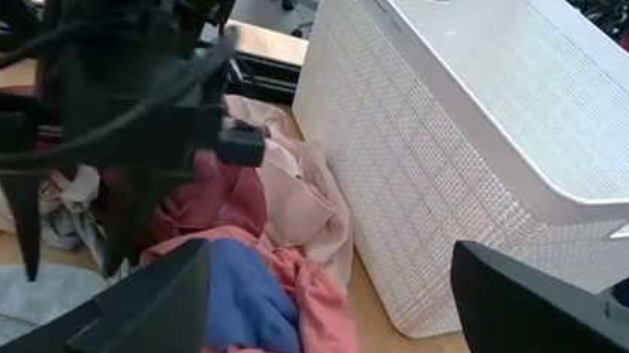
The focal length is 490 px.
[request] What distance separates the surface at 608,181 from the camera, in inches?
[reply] 21.3
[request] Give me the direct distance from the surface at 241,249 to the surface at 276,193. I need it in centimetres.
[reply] 10.7
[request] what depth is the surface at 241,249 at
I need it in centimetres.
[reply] 31.6
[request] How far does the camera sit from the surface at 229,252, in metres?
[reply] 0.308
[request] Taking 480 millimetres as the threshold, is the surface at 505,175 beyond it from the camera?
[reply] no
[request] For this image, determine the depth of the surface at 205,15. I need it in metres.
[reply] 0.494
